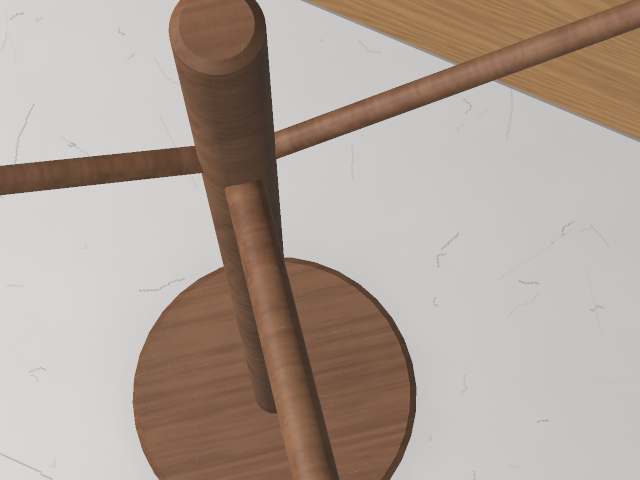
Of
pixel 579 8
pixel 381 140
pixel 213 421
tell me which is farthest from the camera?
pixel 579 8

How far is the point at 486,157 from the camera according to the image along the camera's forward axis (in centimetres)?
75.7

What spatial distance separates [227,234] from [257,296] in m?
0.065

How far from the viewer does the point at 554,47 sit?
341mm

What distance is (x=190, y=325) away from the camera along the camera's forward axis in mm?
722

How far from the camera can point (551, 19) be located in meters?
1.623

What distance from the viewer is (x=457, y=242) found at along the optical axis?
74.7 centimetres

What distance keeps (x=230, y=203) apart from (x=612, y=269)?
1.364 ft

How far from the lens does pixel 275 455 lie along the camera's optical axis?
0.709 m

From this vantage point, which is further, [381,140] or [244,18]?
[381,140]

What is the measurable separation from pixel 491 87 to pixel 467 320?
0.113 meters

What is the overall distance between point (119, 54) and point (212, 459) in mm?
200

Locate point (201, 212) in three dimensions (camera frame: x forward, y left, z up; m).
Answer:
(0.750, 0.055, 0.013)

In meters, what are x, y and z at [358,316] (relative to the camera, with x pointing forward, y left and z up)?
(0.724, -0.017, -0.034)

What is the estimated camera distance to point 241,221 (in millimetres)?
354

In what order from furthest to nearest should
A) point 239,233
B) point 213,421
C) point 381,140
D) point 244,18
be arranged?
point 381,140 > point 213,421 > point 239,233 > point 244,18

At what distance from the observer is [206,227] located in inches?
29.45

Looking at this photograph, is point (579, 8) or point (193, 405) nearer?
point (193, 405)

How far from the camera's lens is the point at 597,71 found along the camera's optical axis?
63.38 inches

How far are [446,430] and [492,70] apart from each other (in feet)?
1.310

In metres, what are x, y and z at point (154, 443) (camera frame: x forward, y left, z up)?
(0.710, 0.073, -0.089)

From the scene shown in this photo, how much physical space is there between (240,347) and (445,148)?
13.6 cm
